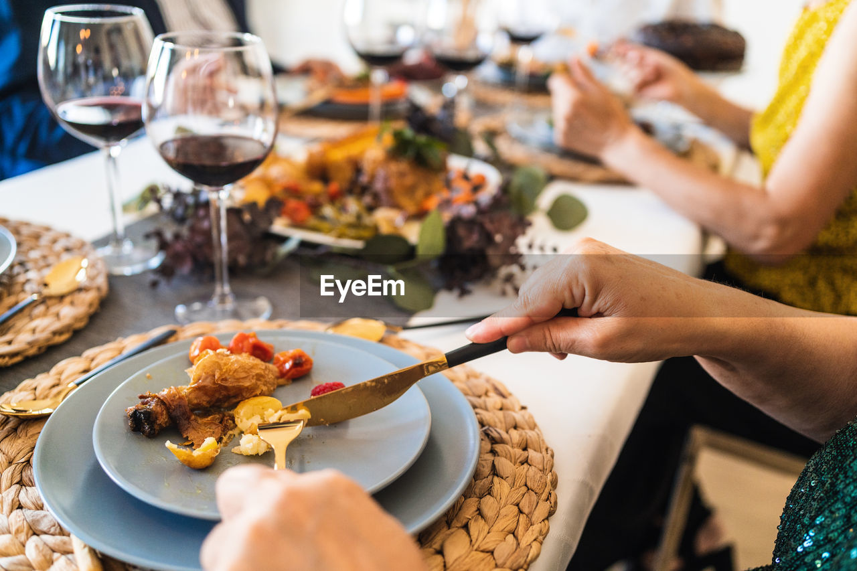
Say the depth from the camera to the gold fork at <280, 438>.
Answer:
about 0.610 m
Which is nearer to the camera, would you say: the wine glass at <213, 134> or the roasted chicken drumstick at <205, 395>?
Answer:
the roasted chicken drumstick
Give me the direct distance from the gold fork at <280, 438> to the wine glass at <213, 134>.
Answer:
about 0.304 m
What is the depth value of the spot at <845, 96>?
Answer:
about 0.967 m
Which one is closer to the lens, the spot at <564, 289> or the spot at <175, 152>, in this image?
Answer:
the spot at <564, 289>
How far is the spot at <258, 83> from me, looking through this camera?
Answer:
about 0.808 m
